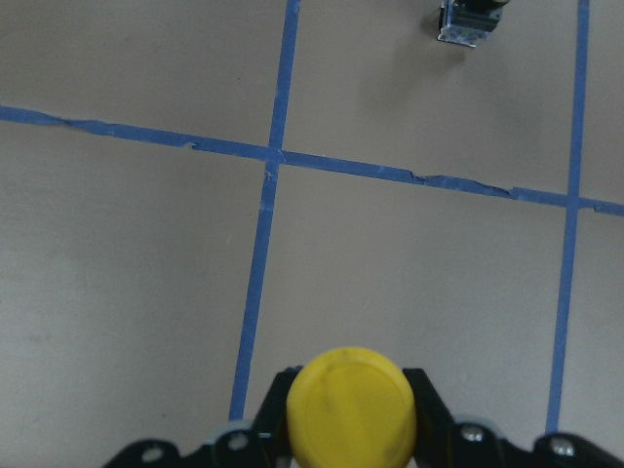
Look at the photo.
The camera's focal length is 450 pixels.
pixel [93, 51] z distance from camera: 32 cm
Euclidean pixel [19, 45]–pixel [438, 377]: 38 cm
pixel [438, 377] depth estimate: 34 cm
closest to lens, pixel [604, 56] or pixel [19, 45]: Pixel [19, 45]
pixel [388, 302] distance from viewpoint: 34 cm
viewer distance to pixel [248, 302]: 32 cm
